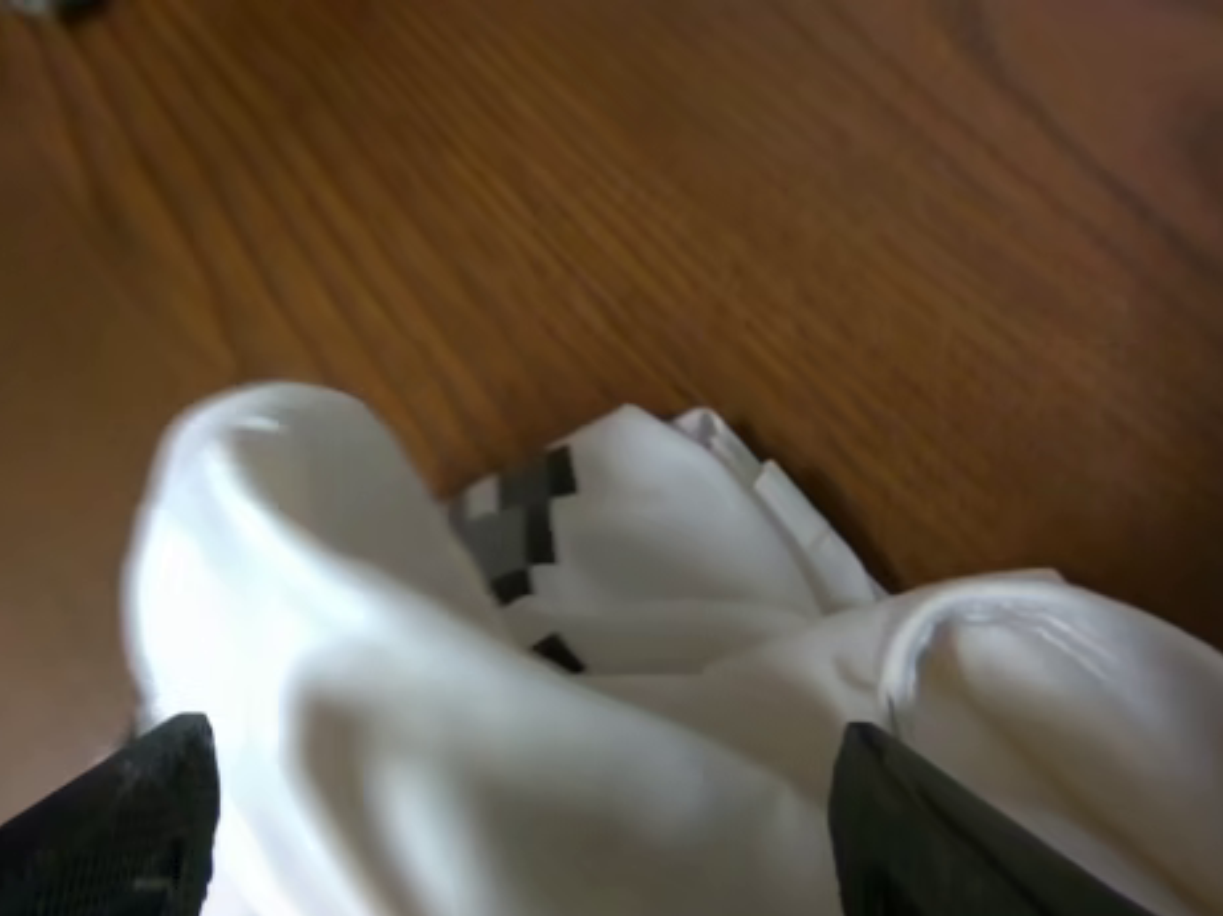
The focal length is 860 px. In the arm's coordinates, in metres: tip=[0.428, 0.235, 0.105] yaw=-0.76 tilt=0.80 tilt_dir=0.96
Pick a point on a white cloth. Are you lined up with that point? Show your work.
White cloth: pixel (489, 805)
Going straight down, the gripper lands at: (590, 793)
Gap right in the image ≈ -0.022 m
Gap up in the image ≈ -0.003 m
Image right, in the arm's axes = (cos(yaw), sin(yaw)) = (cos(-0.76), sin(-0.76)) = (0.725, -0.689)
Image up, in the arm's axes = (-sin(yaw), cos(yaw)) = (0.689, 0.725)
Move = gap right × image right + gap up × image up = -0.022 × (0.725, -0.689) + (-0.003) × (0.689, 0.725) = (-0.018, 0.013) m
New position = tip + move = (0.428, 0.235) + (-0.018, 0.013) = (0.410, 0.248) m
Length of the move = √((-0.018)² + 0.013²) = 0.022 m
Lined up (within 0.02 m)? 0.022 ≥ 0.02, so no
